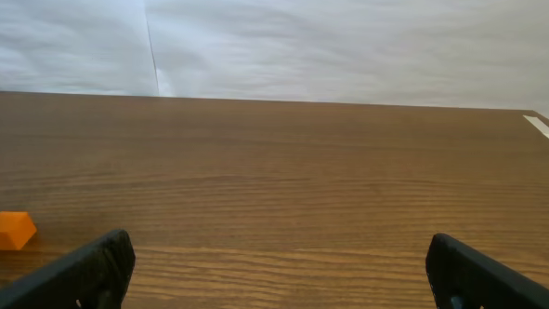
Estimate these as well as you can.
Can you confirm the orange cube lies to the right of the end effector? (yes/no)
No.
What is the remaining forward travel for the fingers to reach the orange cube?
5.5 inches.
